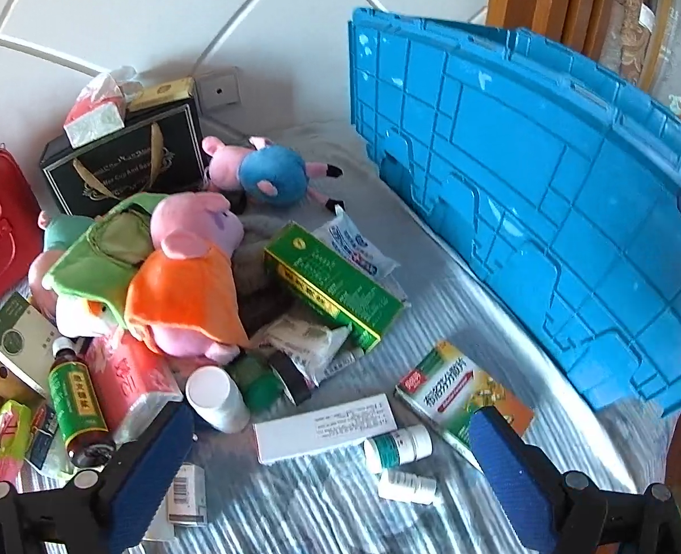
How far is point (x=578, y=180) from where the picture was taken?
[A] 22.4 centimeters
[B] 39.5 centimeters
A
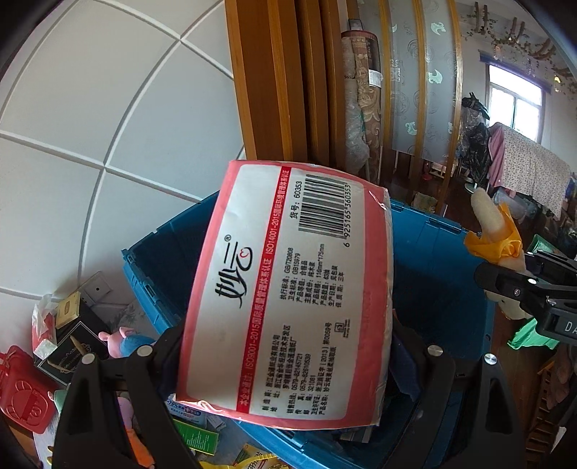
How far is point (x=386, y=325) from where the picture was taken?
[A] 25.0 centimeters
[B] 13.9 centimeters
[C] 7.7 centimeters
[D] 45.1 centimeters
C
